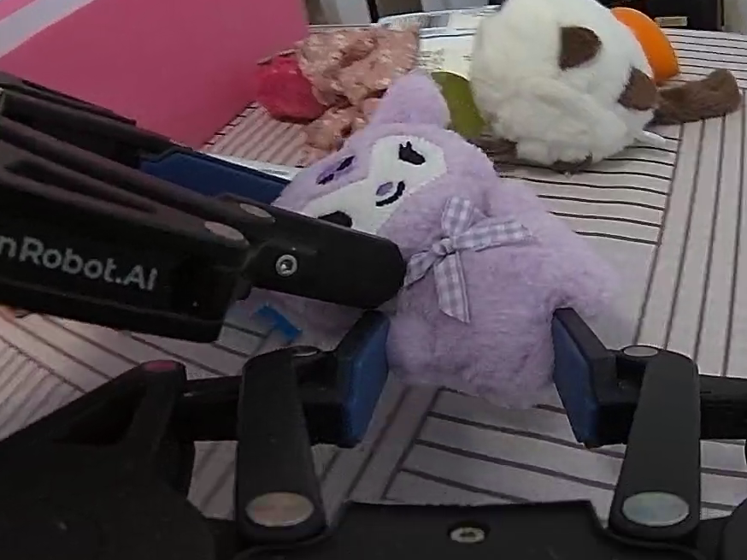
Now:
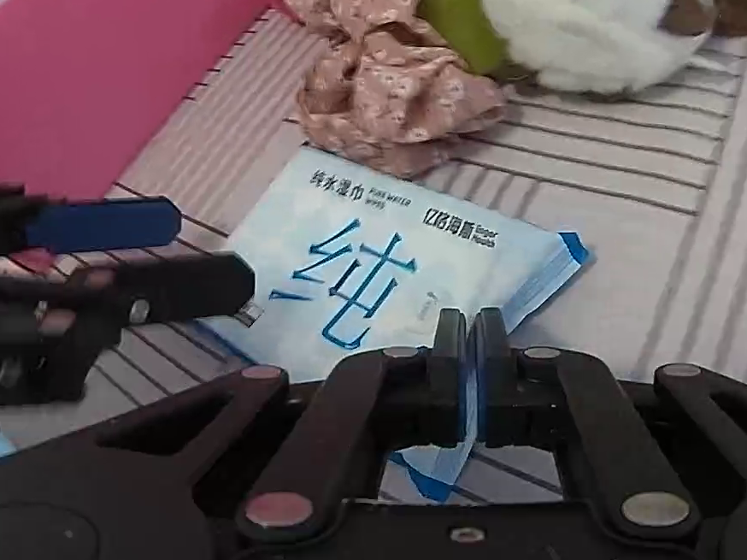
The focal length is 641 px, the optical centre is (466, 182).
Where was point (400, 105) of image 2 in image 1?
hidden
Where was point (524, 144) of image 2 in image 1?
hidden
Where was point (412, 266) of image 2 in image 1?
hidden
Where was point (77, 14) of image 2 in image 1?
[89, 68]
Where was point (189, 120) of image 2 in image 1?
hidden
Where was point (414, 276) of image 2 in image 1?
hidden
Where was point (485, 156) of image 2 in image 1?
hidden
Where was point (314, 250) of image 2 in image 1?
hidden
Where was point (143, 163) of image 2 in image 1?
hidden
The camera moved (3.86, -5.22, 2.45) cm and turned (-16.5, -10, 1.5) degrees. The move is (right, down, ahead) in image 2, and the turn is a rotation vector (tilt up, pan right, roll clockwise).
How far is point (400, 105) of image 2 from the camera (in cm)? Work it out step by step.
Match in image 1: hidden, so can't triangulate
Depth: about 20.1 cm
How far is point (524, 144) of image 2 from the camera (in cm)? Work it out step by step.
Match in image 1: hidden, so can't triangulate
Depth: about 22.0 cm
